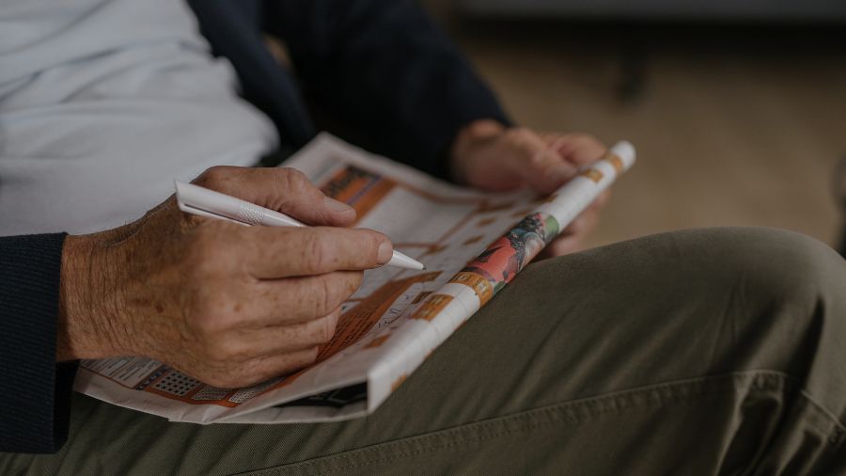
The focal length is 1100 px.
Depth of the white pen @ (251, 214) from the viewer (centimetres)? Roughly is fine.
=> 57
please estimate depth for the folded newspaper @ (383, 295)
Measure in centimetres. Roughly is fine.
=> 66
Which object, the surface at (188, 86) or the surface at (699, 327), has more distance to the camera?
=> surface at (188, 86)
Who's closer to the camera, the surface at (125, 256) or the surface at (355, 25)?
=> surface at (125, 256)
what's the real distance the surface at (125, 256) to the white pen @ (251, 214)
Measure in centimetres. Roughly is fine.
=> 7
